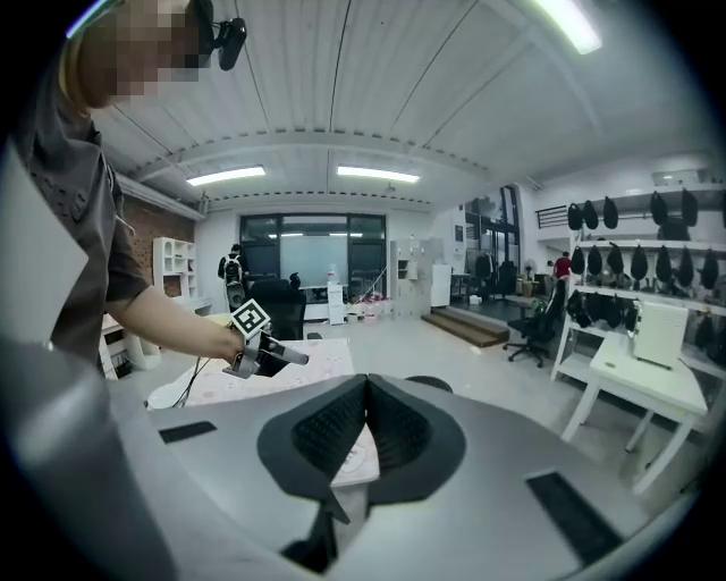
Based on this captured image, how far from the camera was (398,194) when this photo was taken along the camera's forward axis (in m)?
3.592

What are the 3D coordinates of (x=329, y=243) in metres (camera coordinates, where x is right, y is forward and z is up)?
(-0.908, 3.996, 1.174)

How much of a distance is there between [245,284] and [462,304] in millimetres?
4924

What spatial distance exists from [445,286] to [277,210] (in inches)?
171.34

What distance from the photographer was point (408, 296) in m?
3.785

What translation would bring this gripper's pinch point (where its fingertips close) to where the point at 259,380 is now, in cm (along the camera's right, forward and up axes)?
(-38.9, 42.0, -27.3)

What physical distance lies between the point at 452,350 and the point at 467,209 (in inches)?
167.67

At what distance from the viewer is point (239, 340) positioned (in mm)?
304

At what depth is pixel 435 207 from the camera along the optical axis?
398.3 cm

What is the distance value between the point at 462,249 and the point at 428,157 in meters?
3.242

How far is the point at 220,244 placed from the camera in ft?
10.048

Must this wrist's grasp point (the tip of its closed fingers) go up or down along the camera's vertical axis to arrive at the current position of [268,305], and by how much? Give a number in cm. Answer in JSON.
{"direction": "down", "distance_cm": 5.4}

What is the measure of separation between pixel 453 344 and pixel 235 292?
382.1 cm

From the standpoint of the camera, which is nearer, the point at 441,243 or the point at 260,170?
the point at 260,170

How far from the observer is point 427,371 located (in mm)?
1824

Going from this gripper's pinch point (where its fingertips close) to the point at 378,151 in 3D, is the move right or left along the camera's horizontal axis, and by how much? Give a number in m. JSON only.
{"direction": "right", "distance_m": 0.150}

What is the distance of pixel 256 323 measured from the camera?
31.9cm

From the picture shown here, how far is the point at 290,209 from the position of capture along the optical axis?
3551mm

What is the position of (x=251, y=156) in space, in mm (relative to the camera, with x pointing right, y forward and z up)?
(-1671, 1800, 1962)

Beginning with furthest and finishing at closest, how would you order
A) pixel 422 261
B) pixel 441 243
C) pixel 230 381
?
pixel 441 243, pixel 422 261, pixel 230 381

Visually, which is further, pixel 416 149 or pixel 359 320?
pixel 359 320

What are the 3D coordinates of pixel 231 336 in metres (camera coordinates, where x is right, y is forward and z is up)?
(-0.285, 0.301, -0.094)

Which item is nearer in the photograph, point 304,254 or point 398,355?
point 398,355

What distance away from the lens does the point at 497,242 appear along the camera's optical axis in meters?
4.549

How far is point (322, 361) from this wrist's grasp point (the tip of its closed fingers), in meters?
0.662

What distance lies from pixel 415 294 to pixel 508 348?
2.178 m

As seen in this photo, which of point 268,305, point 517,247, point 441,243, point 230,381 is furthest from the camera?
point 517,247
